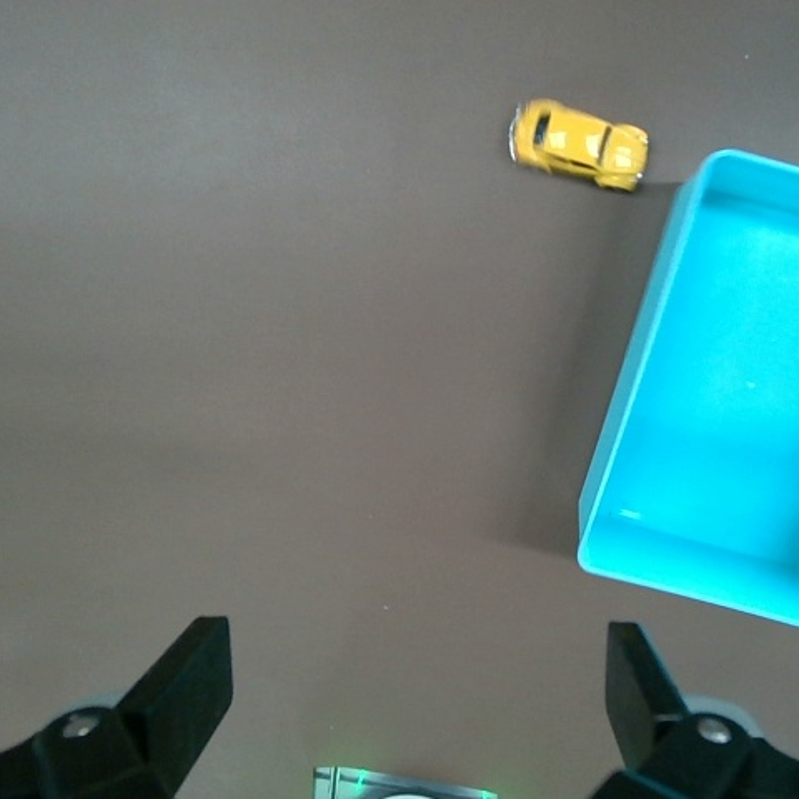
How far forward must the end effector still travel before its fingertips come level with the yellow beetle car? (in centimetres) Return JSON.

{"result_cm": 36.7}

How far left or right should I steer the arm to line up with the yellow beetle car? (in centimetres) Return JSON. Use signs: + is right.

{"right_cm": 9.1}

Please tell me how far I should go up or down in the gripper's own frame to center on the yellow beetle car. (in centimetres) Return JSON. Positive means up.

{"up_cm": 22.4}

